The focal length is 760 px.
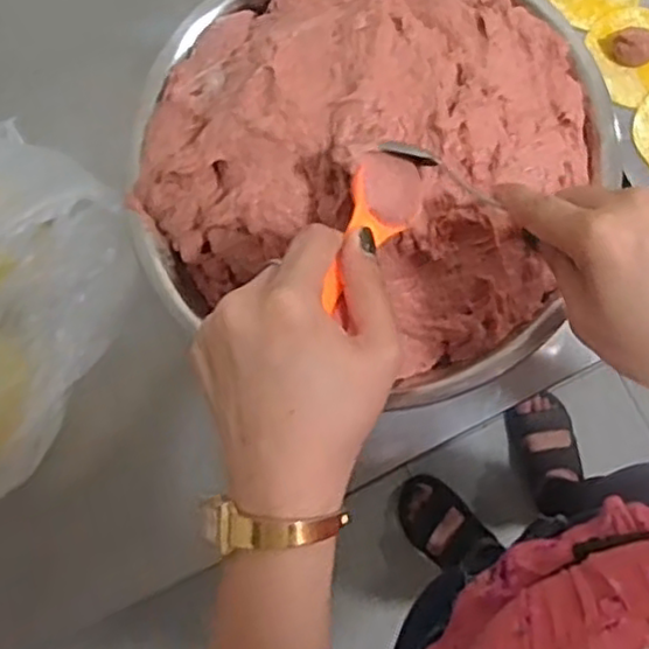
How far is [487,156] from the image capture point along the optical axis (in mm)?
396

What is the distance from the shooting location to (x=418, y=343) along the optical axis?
428mm

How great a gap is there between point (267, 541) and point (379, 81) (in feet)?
0.76

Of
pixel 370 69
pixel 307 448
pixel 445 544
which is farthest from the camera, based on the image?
pixel 445 544

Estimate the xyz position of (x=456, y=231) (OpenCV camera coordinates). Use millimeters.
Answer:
(72, -50, 400)

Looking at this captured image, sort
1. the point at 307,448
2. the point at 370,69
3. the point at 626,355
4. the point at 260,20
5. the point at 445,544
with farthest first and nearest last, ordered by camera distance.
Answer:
the point at 445,544
the point at 260,20
the point at 370,69
the point at 307,448
the point at 626,355

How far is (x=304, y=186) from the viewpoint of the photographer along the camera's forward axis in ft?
1.30

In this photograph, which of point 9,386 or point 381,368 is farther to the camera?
point 9,386

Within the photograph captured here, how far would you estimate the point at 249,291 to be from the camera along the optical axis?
0.32 metres

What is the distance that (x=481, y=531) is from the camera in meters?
1.21

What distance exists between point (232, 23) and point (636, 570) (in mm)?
372

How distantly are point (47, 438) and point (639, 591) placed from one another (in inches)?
13.99

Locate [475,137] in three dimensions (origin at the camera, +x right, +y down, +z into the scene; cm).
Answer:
(8.2, -10.1, 39.4)

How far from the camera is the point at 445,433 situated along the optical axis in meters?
0.54

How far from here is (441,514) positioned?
1.29m

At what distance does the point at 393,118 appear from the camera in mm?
397

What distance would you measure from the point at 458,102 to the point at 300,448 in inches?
7.84

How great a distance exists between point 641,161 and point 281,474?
0.37 metres

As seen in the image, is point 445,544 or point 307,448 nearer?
point 307,448

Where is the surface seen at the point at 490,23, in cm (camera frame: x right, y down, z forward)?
(9.9, -17.9, 42.0)

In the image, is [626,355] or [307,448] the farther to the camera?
[307,448]

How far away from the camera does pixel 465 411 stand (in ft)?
1.74

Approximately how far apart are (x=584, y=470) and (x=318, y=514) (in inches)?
38.34
